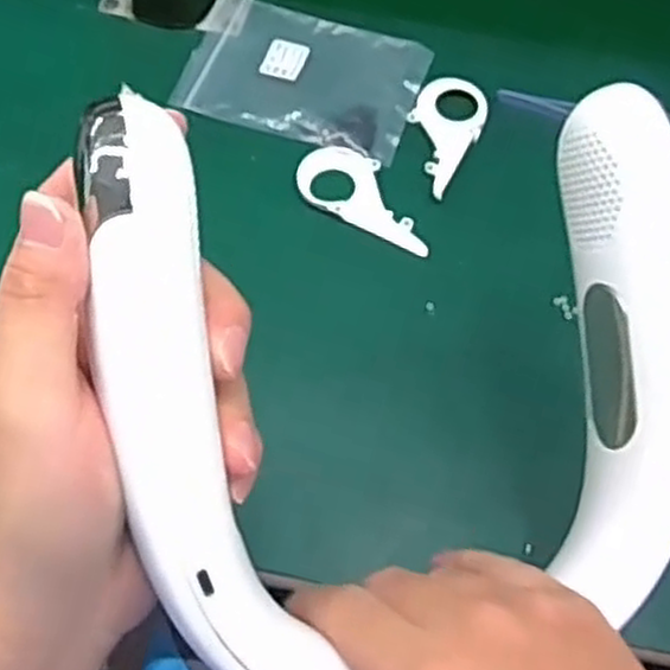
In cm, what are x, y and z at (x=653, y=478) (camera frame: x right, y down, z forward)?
(11.1, 5.0, 30.3)

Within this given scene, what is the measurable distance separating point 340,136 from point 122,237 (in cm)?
35.3

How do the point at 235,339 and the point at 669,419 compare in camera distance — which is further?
the point at 669,419

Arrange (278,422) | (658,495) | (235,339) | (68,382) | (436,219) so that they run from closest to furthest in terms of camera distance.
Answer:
(68,382)
(235,339)
(658,495)
(278,422)
(436,219)

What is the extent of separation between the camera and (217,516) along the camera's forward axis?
9.94 inches

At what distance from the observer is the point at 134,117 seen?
0.761 feet

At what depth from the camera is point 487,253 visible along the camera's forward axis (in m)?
0.52

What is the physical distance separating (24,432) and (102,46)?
17.86 inches

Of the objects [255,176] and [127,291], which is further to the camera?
[255,176]

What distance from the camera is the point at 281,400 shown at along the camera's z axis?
19.27 inches

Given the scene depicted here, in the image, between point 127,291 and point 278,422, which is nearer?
point 127,291

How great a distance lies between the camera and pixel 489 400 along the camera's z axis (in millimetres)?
479

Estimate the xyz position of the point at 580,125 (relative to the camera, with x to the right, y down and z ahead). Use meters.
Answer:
(0.088, -0.075, 0.316)

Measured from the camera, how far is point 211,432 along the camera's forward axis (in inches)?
9.81

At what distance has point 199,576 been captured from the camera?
0.25 meters

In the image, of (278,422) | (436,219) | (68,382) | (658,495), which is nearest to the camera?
(68,382)

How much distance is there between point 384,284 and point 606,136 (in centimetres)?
22.6

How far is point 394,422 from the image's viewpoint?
0.48 meters

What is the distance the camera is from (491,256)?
0.52 m

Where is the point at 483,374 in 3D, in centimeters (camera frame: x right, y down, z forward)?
(8.2, 2.2, 48.6)

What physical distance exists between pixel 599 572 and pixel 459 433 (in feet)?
0.58

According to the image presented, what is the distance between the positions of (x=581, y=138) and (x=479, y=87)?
11.09 inches

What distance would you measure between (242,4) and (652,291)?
424 millimetres
